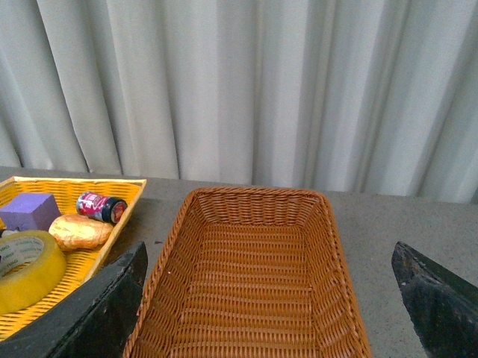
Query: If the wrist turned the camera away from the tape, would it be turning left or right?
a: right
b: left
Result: a: right
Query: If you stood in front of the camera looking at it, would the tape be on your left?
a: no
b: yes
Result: a: no
